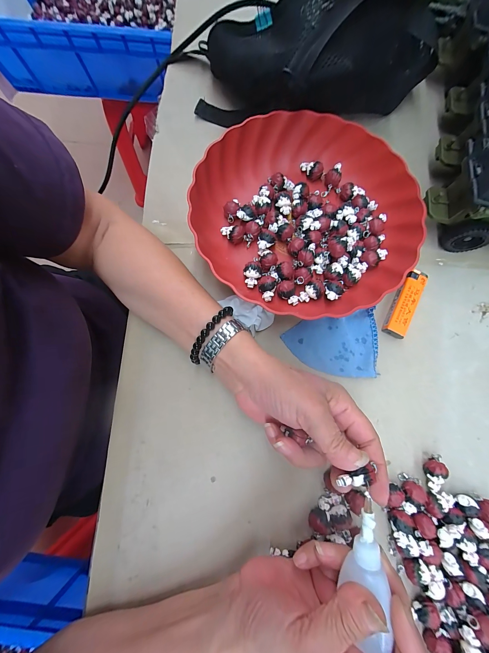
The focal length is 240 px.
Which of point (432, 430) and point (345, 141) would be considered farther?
point (345, 141)

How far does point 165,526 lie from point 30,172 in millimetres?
320

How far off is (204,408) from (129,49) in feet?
2.53

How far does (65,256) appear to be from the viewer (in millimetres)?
233

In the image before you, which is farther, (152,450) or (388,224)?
(388,224)

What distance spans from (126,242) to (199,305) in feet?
0.32

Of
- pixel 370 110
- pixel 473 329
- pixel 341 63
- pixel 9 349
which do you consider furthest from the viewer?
pixel 370 110

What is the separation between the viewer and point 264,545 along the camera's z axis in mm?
237

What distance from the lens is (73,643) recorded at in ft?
0.68

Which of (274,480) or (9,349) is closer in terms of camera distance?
(9,349)

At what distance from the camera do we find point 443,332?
28.6 cm

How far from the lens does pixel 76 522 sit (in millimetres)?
657

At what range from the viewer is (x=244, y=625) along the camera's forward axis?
16.6 centimetres

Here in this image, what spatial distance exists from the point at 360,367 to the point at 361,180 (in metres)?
0.23

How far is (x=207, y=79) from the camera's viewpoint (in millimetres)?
351

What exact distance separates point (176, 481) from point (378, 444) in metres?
0.20

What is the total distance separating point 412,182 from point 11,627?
0.76 m

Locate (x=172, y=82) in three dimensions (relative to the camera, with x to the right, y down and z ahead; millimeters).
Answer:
(-104, -351, 352)

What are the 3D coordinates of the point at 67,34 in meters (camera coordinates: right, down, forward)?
(-0.371, -0.611, 0.512)

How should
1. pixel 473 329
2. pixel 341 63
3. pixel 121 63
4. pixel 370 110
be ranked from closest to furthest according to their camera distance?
pixel 341 63 → pixel 473 329 → pixel 370 110 → pixel 121 63

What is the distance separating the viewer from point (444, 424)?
10.53 inches

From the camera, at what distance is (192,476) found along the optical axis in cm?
25.1

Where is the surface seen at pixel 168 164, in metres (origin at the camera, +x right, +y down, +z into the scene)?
(-0.103, -0.220, 0.332)
